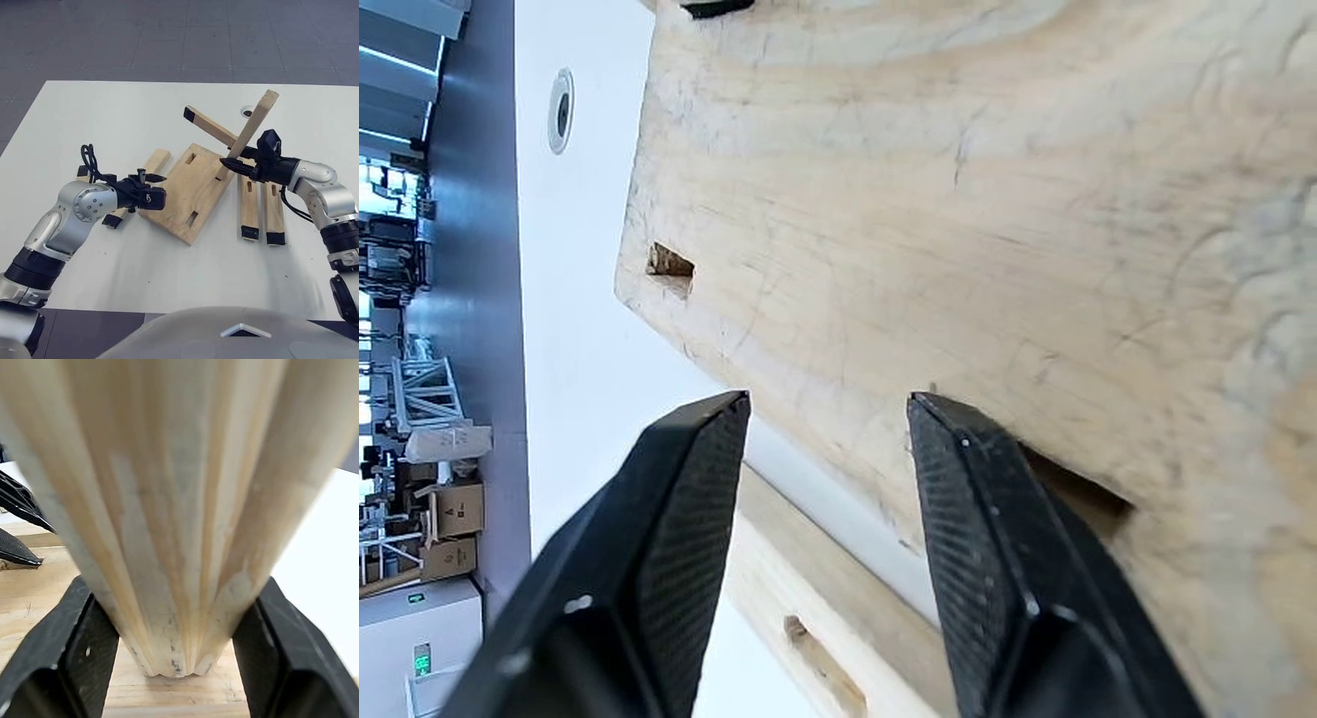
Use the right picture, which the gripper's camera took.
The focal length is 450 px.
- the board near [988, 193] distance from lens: 8.8 centimetres
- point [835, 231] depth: 11.2 centimetres
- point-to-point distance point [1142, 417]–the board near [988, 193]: 4.9 centimetres
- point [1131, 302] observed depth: 7.4 centimetres
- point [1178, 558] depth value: 7.2 centimetres
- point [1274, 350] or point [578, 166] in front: Point [1274, 350]
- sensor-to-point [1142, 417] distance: 7.4 centimetres
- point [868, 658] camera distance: 11.3 centimetres
